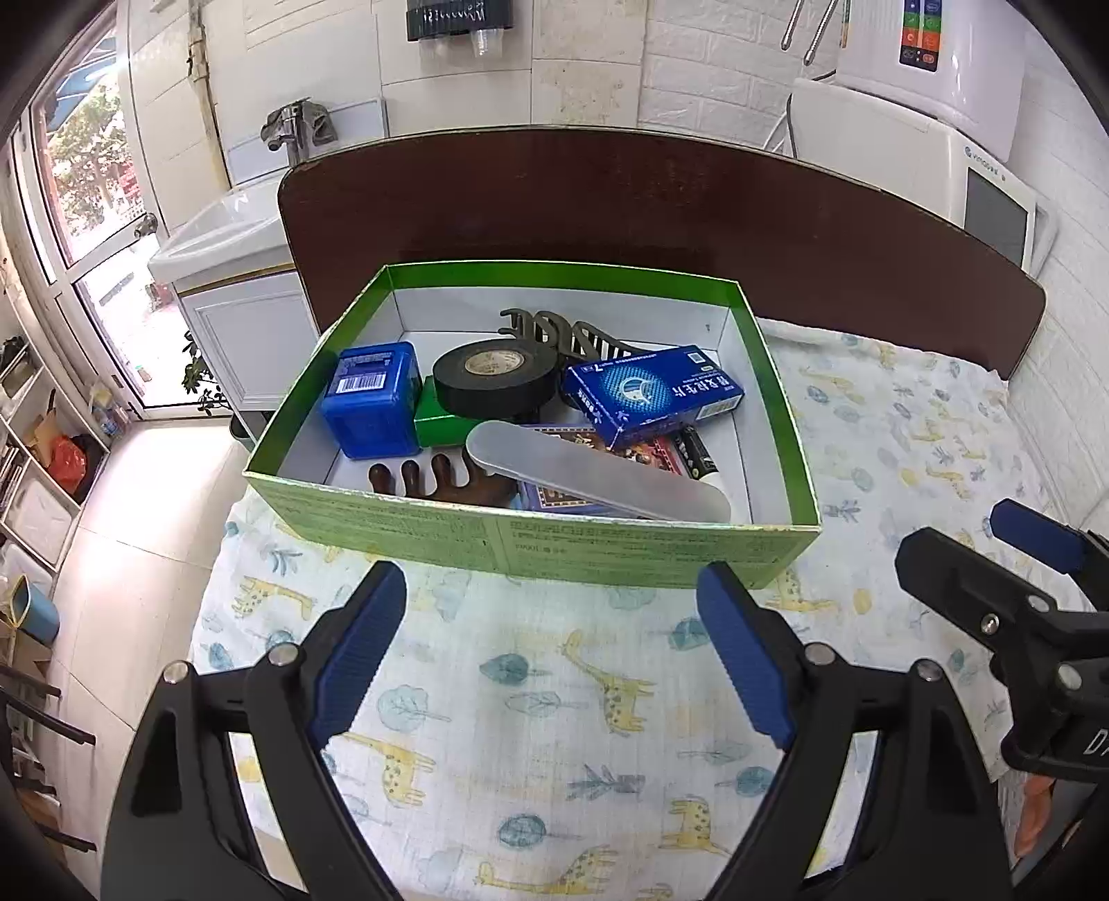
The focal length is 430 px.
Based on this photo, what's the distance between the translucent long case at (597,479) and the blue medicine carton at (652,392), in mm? Around 85 mm.
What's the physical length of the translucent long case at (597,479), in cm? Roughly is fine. It's 14 cm long.
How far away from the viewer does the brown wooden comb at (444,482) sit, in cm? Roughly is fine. Close to 25 cm.
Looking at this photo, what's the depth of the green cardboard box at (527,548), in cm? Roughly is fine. Looks like 18 cm.
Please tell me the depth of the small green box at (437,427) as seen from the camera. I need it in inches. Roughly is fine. 10 in.
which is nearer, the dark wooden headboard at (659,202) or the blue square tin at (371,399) The blue square tin is nearer.
